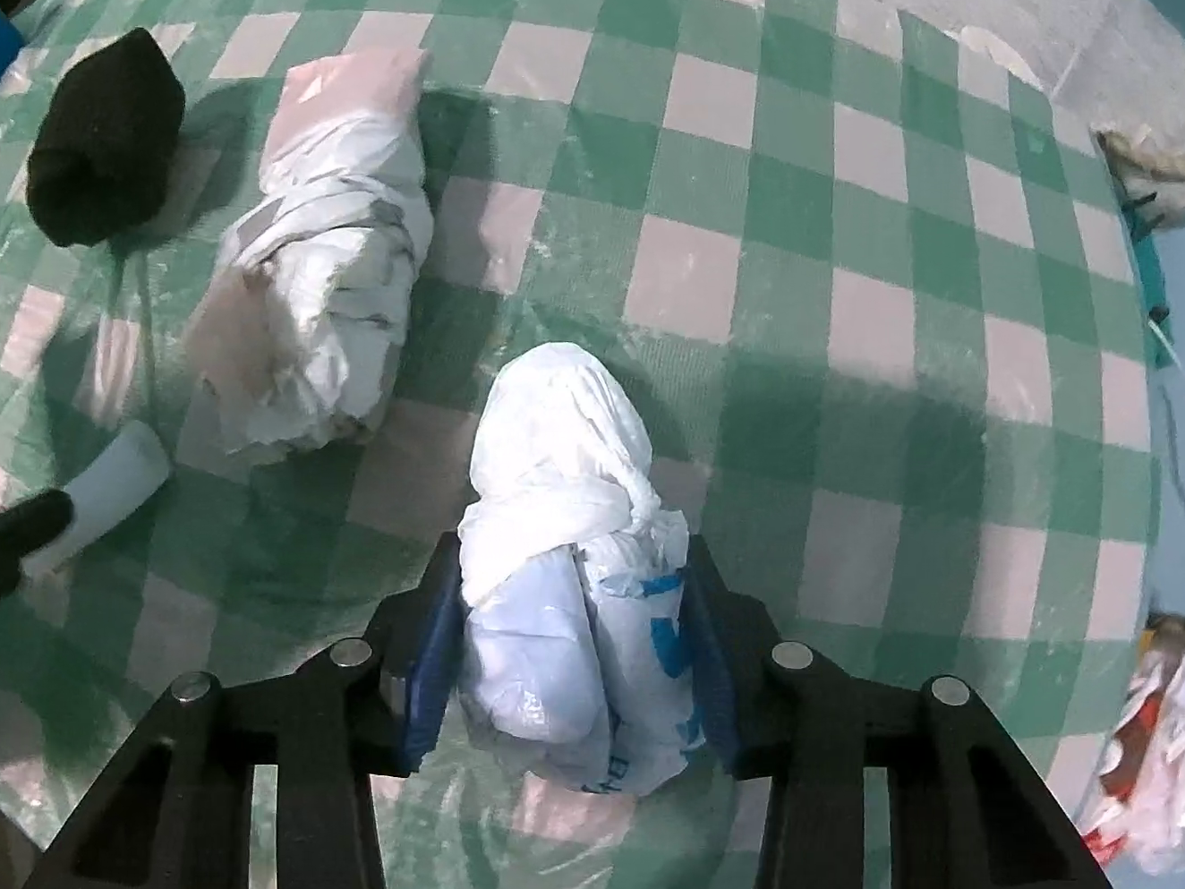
The span of the knotted white bag from edge to edge is 41mm.
The 3D distance between the checked worktop at (863,281) and the knotted white bag at (567,550) comes to 127mm.
